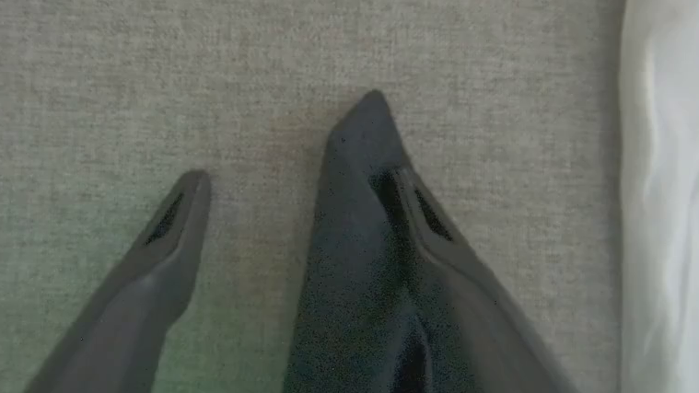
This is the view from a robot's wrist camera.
<question>Which is closer: the spot at 187,53, the spot at 53,376?</question>
<answer>Closer: the spot at 53,376</answer>
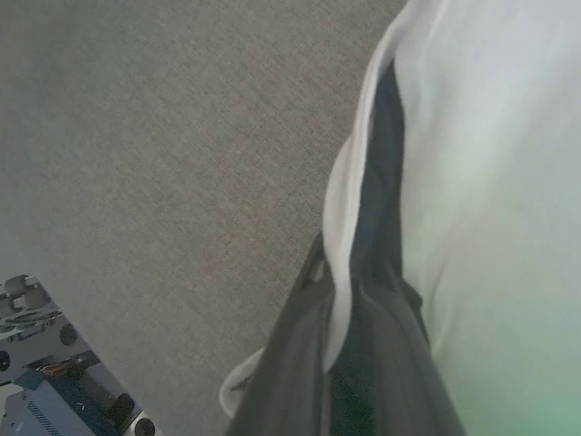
<question>Which is closer: the spot at 383,9, the spot at 42,425?</question>
<answer>Closer: the spot at 383,9</answer>
